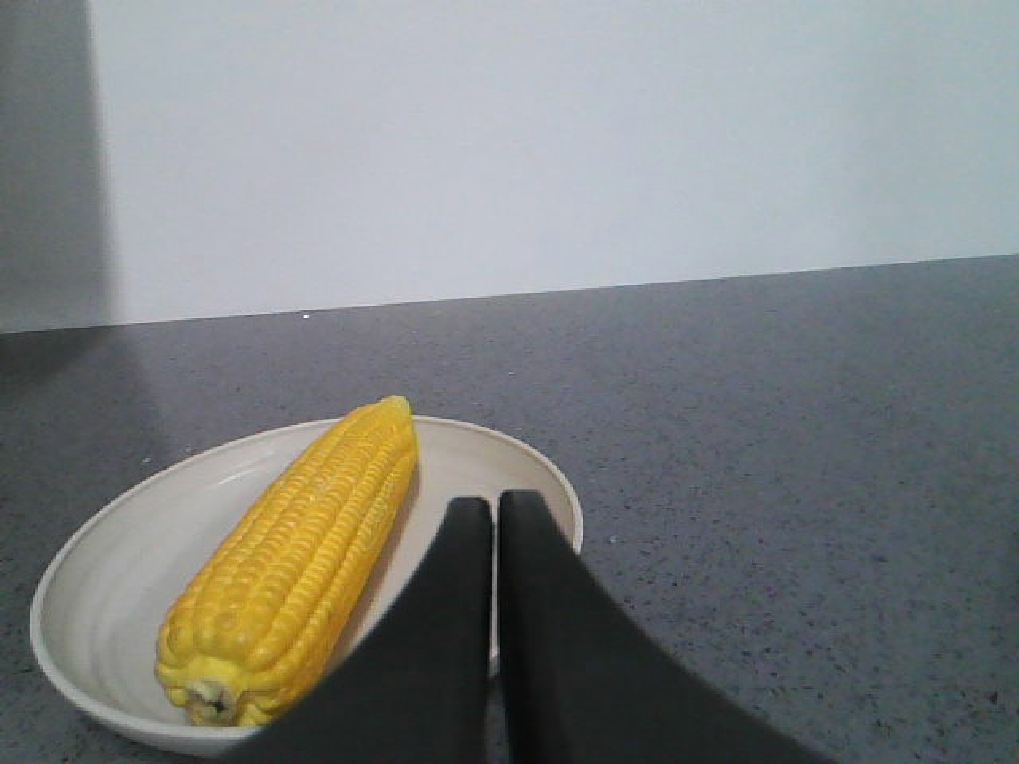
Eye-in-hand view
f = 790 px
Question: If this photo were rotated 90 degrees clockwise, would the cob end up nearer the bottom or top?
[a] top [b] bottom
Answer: [a] top

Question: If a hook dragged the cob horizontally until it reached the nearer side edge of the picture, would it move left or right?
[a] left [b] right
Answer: [a] left

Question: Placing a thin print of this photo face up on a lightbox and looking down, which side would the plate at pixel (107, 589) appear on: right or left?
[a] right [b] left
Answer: [b] left

